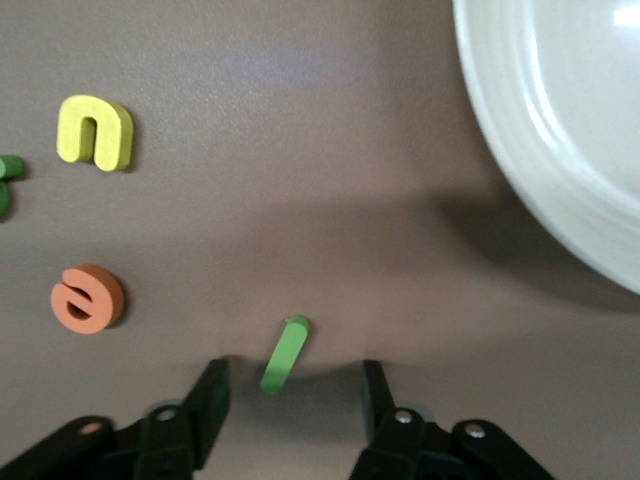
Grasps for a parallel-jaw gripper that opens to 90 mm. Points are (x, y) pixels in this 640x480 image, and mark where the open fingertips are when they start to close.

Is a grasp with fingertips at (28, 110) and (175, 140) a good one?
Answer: Yes

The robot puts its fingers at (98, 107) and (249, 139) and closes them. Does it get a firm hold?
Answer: No

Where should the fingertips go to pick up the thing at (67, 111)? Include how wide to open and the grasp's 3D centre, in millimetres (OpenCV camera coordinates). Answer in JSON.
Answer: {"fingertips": [[41, 122], [160, 142]], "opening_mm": 46, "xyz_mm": [-81, -40, 140]}

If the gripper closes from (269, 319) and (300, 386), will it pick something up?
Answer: No

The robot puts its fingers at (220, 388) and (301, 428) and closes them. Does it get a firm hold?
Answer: No

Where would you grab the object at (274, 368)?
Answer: [[249, 336], [322, 370]]

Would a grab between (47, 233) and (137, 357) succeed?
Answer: Yes

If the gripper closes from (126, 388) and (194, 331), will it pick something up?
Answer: No

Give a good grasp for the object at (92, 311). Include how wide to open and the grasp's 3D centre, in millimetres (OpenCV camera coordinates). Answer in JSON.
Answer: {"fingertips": [[59, 243], [124, 347]], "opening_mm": 49, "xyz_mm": [-92, 22, 154]}

